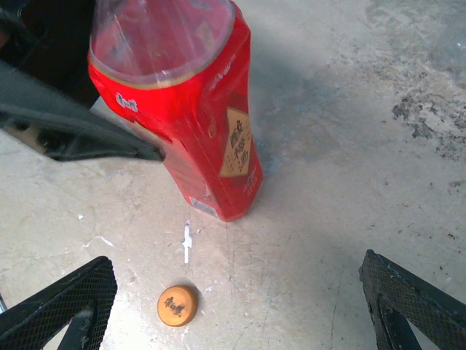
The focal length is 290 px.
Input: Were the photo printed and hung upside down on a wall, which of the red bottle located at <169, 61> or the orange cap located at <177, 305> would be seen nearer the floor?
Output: the red bottle
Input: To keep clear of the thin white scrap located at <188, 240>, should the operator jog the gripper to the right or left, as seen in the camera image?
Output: right
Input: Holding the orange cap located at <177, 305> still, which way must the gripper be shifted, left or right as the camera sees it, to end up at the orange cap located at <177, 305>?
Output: left
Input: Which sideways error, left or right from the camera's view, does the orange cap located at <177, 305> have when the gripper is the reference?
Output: left
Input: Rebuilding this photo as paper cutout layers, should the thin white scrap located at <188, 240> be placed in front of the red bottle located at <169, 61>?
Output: no
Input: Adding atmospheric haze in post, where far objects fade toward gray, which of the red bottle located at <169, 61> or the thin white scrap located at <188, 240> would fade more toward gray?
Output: the thin white scrap
